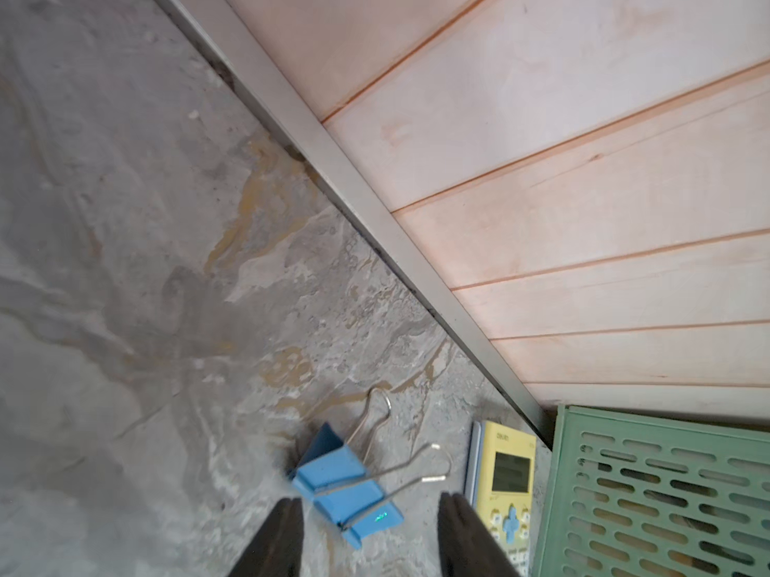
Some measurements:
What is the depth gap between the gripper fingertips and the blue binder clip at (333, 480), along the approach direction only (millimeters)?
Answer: 34
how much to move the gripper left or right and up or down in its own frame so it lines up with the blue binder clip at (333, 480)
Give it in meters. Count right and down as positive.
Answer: [-0.015, 0.032]
